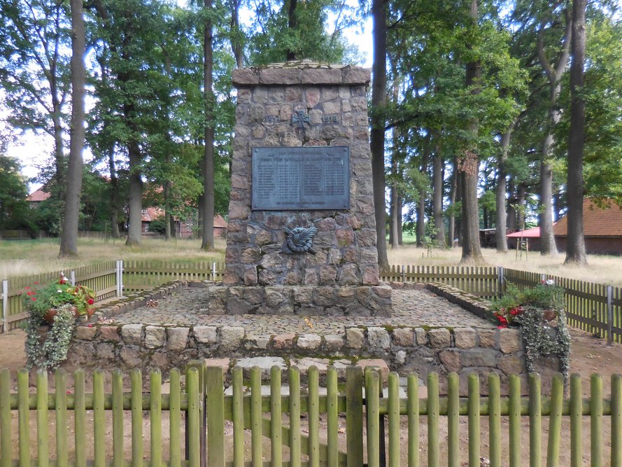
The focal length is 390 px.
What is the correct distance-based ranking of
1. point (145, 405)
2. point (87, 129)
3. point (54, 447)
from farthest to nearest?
point (87, 129), point (54, 447), point (145, 405)

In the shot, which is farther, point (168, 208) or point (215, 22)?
point (168, 208)

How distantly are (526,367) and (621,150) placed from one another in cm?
1454

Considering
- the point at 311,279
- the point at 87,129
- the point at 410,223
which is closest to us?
the point at 311,279

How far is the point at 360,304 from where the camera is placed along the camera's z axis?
631cm

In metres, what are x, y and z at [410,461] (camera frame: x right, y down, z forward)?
(0.61, 1.39, 2.38)

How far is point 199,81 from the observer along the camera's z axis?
22.3m

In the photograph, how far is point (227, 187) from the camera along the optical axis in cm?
2746

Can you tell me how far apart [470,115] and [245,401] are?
38.4 ft

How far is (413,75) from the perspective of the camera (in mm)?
16957

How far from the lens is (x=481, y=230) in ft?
131

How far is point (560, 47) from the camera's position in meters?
18.6

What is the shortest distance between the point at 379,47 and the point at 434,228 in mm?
13106

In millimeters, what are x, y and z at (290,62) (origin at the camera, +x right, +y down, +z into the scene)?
(-367, -2957, 6702)

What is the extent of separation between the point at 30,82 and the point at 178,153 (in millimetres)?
7545

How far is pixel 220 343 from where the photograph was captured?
4560 millimetres

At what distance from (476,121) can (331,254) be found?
8.99 m

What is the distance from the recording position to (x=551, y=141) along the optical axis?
70.6ft

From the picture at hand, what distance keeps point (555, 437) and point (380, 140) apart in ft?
37.7

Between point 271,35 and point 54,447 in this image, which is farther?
point 271,35

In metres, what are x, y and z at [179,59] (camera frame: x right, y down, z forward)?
(-7.30, -9.65, 21.33)

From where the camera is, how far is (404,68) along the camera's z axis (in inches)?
693

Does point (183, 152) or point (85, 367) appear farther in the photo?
point (183, 152)
